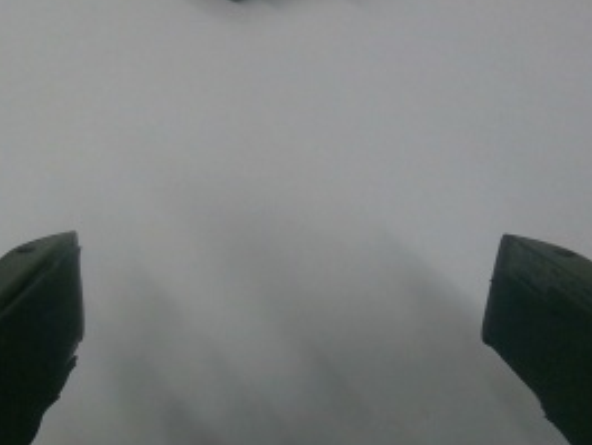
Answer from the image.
[INFO] the spot at pixel (x=63, y=278) range from camera (centimetres): 8
[INFO] the spot at pixel (x=461, y=101) camera range (centimetres): 19
[INFO] line length the spot at pixel (x=363, y=287) to the spot at pixel (x=63, y=278) (centimetres): 9
[INFO] point-to-point distance the spot at pixel (x=461, y=101)–the spot at pixel (x=148, y=59) (centimetres): 12
[INFO] depth of the spot at pixel (x=52, y=110) (centimetres): 17
[INFO] the spot at pixel (x=369, y=121) camera range (centimetres): 18
